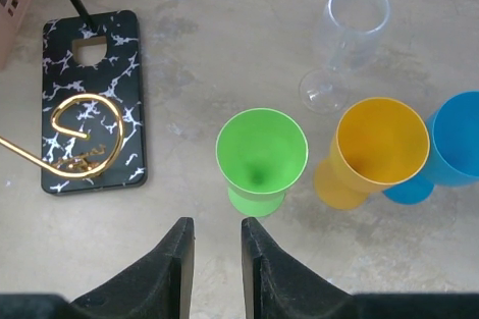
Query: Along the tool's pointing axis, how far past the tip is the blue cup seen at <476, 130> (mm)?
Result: The remaining forward travel before the fingers are even with the blue cup seen at <476, 130> is 207 mm.
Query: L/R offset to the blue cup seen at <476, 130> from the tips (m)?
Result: Seen from the wrist camera, the blue cup seen at <476, 130> is offset from the fingertips by 0.259 m to the right.
